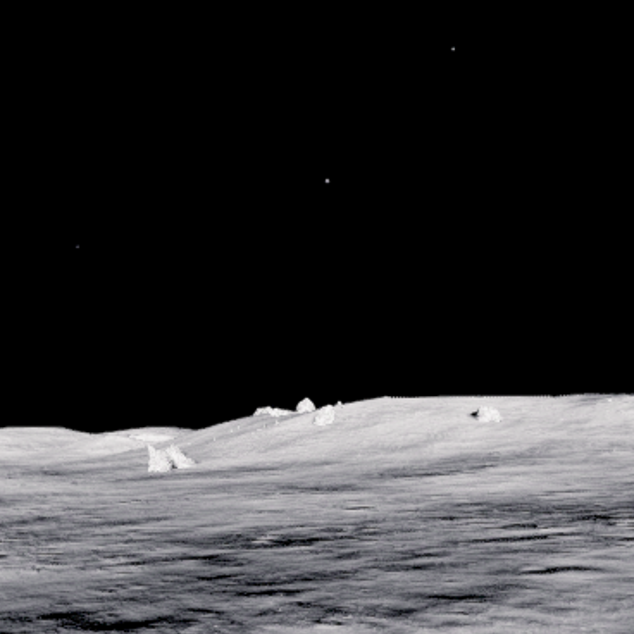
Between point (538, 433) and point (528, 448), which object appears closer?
point (528, 448)

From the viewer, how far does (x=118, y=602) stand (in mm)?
12659

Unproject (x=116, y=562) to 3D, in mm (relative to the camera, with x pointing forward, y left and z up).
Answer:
(17399, 6726, -8300)

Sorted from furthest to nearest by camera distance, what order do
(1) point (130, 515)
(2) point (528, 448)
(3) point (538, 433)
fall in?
(3) point (538, 433) > (2) point (528, 448) > (1) point (130, 515)

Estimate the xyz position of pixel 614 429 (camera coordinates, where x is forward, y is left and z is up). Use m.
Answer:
(65.68, -34.36, -13.75)

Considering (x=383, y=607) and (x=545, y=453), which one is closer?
(x=383, y=607)

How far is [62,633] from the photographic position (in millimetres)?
10546

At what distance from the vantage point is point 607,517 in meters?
21.5

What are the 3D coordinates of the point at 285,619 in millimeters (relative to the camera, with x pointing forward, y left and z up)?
(10877, 683, -6303)

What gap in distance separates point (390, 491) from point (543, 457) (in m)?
22.6

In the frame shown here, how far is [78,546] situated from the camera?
20.8 meters

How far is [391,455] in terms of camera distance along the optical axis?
203 feet

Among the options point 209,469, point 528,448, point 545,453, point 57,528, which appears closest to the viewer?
point 57,528

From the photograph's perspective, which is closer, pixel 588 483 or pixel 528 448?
pixel 588 483

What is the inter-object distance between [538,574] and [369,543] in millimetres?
6414

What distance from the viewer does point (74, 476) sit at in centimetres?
5991

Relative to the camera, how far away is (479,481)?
121 feet

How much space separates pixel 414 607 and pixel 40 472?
66639 mm

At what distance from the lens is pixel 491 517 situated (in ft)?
75.2

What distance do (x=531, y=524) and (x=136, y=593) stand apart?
14.7 meters

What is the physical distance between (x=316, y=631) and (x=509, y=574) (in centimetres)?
600

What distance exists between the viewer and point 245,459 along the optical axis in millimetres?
69361

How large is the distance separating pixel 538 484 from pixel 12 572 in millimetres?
29091
